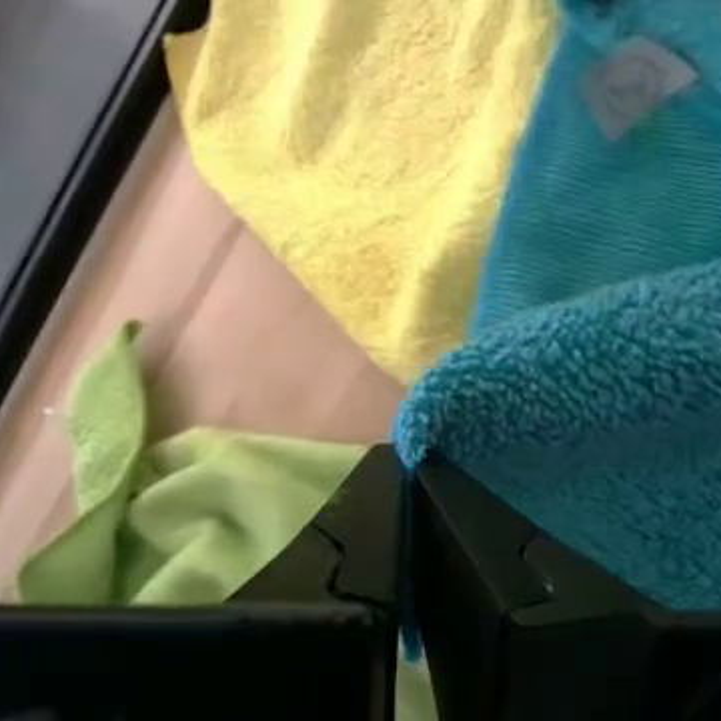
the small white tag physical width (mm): 28
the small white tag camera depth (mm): 188
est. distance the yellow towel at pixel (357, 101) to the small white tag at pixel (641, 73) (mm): 133
